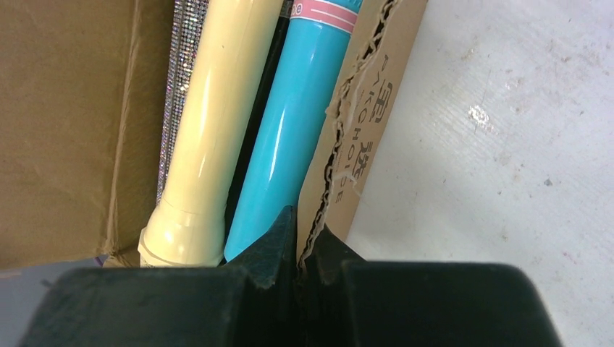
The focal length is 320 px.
When the spot at pixel (526, 95) and the spot at pixel (92, 125) are compared by distance to the camera, the closer is the spot at pixel (92, 125).
For the spot at pixel (147, 211) versus the spot at pixel (101, 129), closer to the camera is the spot at pixel (101, 129).
From the viewpoint of this photo, the spot at pixel (24, 140) is 6.4 inches away.
The spot at pixel (221, 48) lies at roughly 5.6 inches from the camera.
Judging by eye, the spot at pixel (495, 194) is 9.3 inches from the camera.
